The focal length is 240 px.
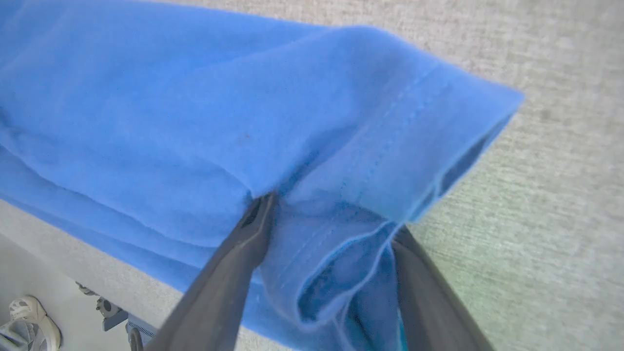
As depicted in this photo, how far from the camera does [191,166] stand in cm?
11.0

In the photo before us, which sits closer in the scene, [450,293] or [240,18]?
[450,293]

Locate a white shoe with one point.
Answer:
[20,316]

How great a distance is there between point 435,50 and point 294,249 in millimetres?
83

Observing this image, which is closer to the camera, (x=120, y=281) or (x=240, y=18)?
(x=240, y=18)

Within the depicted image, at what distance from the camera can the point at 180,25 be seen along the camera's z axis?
9.9cm

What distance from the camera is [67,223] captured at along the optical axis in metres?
0.149

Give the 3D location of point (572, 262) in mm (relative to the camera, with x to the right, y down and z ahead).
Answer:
(85, 29, 75)

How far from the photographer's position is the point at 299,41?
8.5 cm

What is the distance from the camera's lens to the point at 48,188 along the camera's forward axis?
14.5 cm

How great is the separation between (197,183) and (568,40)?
0.143m

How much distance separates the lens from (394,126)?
72mm

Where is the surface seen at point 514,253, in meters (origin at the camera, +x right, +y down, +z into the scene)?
(0.069, 0.027, 0.080)

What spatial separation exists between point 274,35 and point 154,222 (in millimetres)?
106

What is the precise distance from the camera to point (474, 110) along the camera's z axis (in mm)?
65

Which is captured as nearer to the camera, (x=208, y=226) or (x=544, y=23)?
(x=544, y=23)

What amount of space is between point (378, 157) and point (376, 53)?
0.107 ft

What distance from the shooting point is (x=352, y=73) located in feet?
0.260
